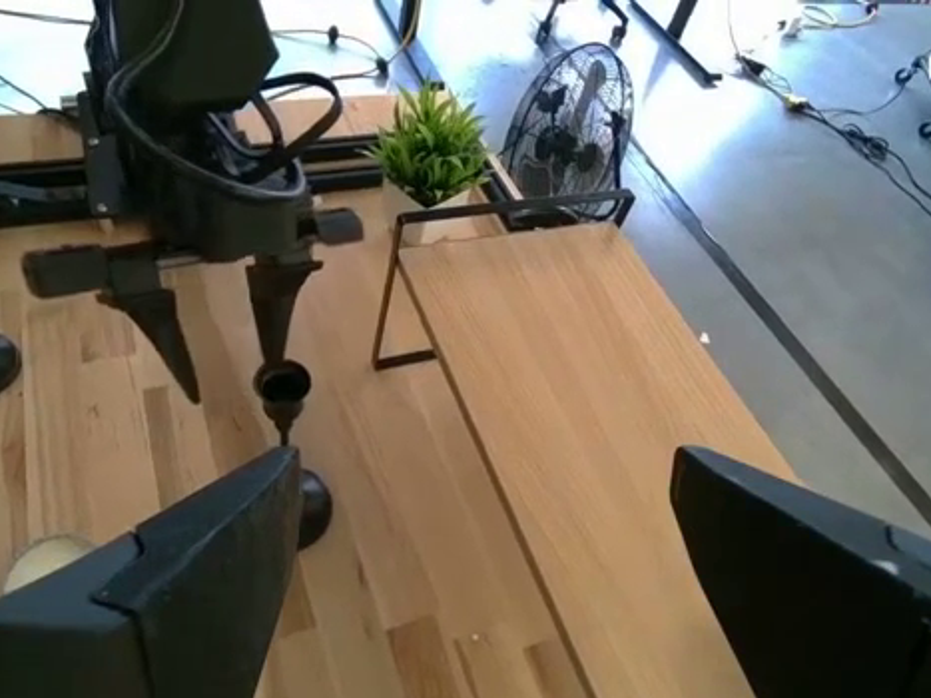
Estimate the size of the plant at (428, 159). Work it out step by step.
Physical size ≈ 10.3 cm
Endpoints: (409, 196), (458, 104)
Size in the image = sqrt((458 - 409)^2 + (196 - 104)^2) = 104 px
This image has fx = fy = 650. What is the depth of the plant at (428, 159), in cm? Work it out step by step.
Depth = focal length * physical size / size in the image = 650 * 10.3 / 104 = 64.4 cm
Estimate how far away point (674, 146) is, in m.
2.58
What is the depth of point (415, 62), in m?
2.57
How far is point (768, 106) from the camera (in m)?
2.92
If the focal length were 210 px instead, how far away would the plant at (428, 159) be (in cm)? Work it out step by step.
Depth = focal length * physical size / size in the image = 210 * 10.3 / 104 = 20.8 cm
